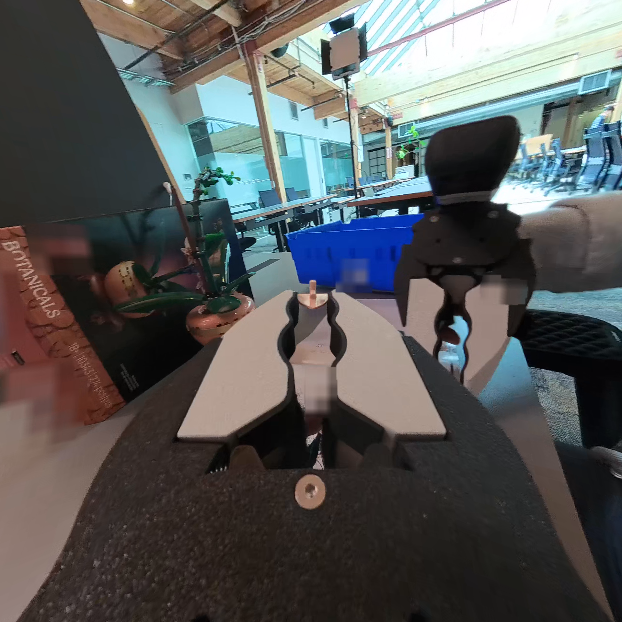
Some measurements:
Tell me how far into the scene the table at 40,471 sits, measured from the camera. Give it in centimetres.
22.1
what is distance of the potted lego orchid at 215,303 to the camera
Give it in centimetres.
28.2
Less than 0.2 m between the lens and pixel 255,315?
Yes
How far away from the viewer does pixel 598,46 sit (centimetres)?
427.0
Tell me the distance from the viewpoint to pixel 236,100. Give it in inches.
191.1
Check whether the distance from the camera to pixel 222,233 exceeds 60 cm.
No
